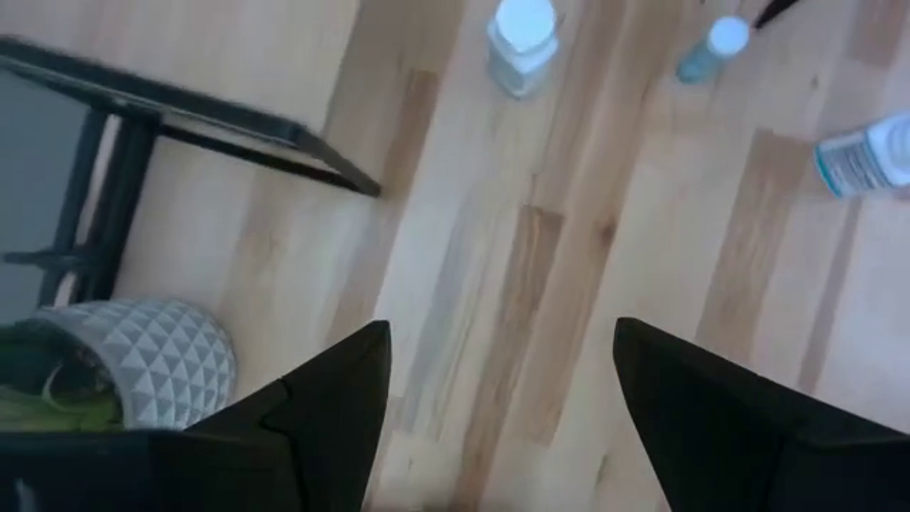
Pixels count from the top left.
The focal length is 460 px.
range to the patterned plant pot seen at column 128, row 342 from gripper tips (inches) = 11.1
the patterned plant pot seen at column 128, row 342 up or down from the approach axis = down
